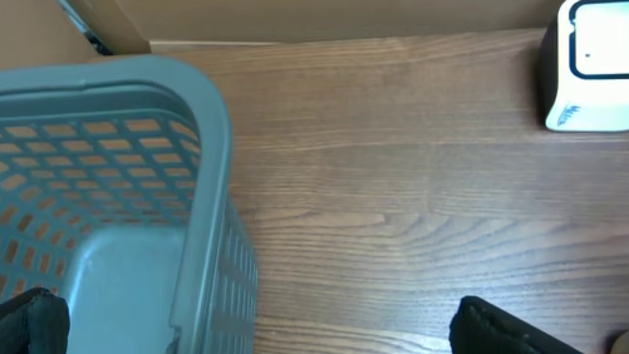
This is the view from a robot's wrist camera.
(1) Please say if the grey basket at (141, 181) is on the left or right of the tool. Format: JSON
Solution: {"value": "left"}
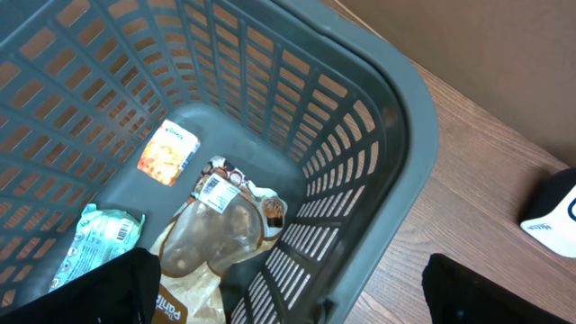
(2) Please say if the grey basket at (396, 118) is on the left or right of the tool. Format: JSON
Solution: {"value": "right"}
